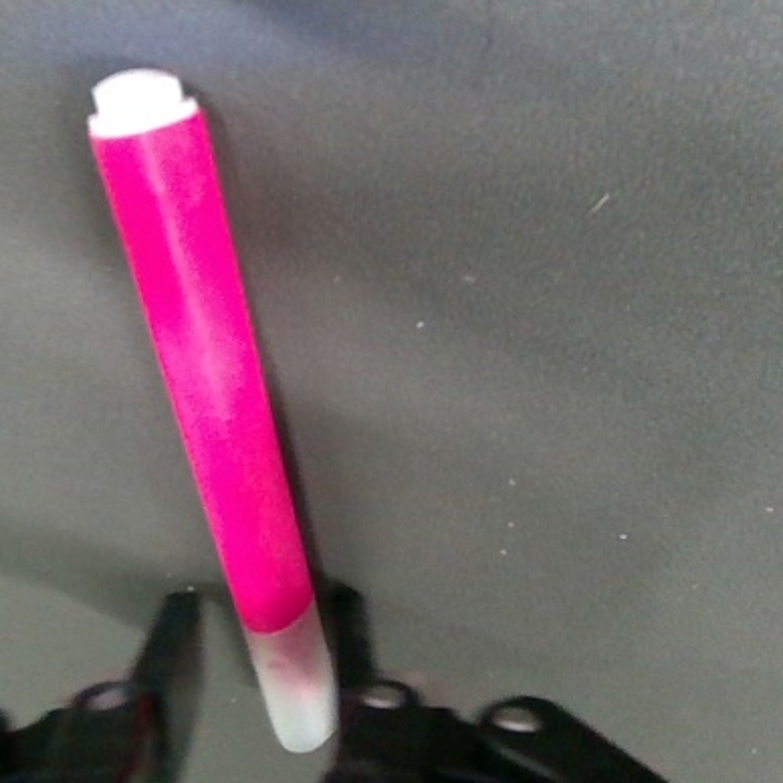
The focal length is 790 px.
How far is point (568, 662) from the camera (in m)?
0.15
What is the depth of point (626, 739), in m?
0.16
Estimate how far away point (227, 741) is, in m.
0.18
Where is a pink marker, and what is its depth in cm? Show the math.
Location: (216, 432)
Edges: (176, 423), (269, 395)
Size in the image = sqrt((269 - 176)^2 + (423 - 395)^2) = 97 px
Actual size: about 1.5 cm
Depth = focal length * actual size / size in the image = 790 * 1.5 / 97 = 12.2 cm
